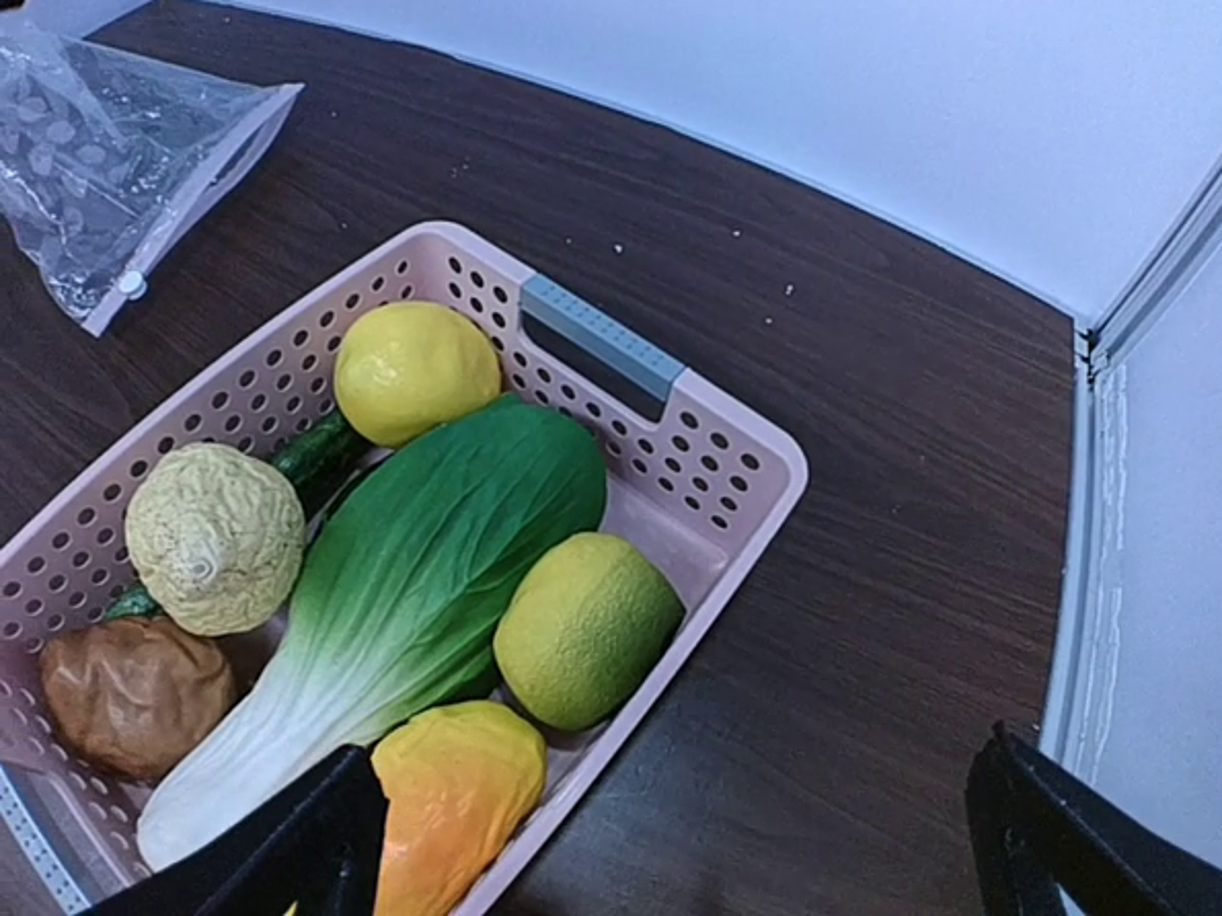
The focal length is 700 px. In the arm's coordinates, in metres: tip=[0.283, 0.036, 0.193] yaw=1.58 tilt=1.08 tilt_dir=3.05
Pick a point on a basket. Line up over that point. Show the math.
Basket: at (705, 479)
Spot straight below the gripper: (590, 845)
Error right in the image ≈ 0.040 m
Error up in the image ≈ 0.146 m
Image right, in the arm's axes = (cos(yaw), sin(yaw)) = (cos(1.58), sin(1.58)) = (-0.009, 1.000)
Image up, in the arm's axes = (-sin(yaw), cos(yaw)) = (-1.000, -0.009)
Move = error right × image right + error up × image up = 0.040 × (-0.009, 1.000) + 0.146 × (-1.000, -0.009) = (-0.146, 0.039) m
New position = tip + move = (0.283, 0.036) + (-0.146, 0.039) = (0.137, 0.075) m
Distance to move = √((-0.146)² + 0.039²) = 0.151 m
Already lined up (within 0.02 m)? 0.151 ≥ 0.02, so no
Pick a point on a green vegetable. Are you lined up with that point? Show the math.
Green vegetable: at (407, 582)
Spot straight below the gripper: (590, 845)
Error right in the image ≈ -0.071 m
Error up in the image ≈ 0.081 m
Image right, in the arm's axes = (cos(yaw), sin(yaw)) = (cos(1.58), sin(1.58)) = (-0.009, 1.000)
Image up, in the arm's axes = (-sin(yaw), cos(yaw)) = (-1.000, -0.009)
Move = error right × image right + error up × image up = -0.071 × (-0.009, 1.000) + 0.081 × (-1.000, -0.009) = (-0.080, -0.072) m
New position = tip + move = (0.283, 0.036) + (-0.080, -0.072) = (0.203, -0.036) m
Distance to move = √((-0.080)² + (-0.072)²) = 0.108 m
Lined up (within 0.02 m)? 0.108 ≥ 0.02, so no
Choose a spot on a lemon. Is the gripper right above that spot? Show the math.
Lemon: at (417, 370)
Spot straight below the gripper: (590, 845)
Error right in the image ≈ -0.083 m
Error up in the image ≈ 0.169 m
Image right, in the arm's axes = (cos(yaw), sin(yaw)) = (cos(1.58), sin(1.58)) = (-0.009, 1.000)
Image up, in the arm's axes = (-sin(yaw), cos(yaw)) = (-1.000, -0.009)
Move = error right × image right + error up × image up = -0.083 × (-0.009, 1.000) + 0.169 × (-1.000, -0.009) = (-0.168, -0.085) m
New position = tip + move = (0.283, 0.036) + (-0.168, -0.085) = (0.115, -0.049) m
Distance to move = √((-0.168)² + (-0.085)²) = 0.188 m
Lined up (within 0.02 m)? 0.188 ≥ 0.02, so no
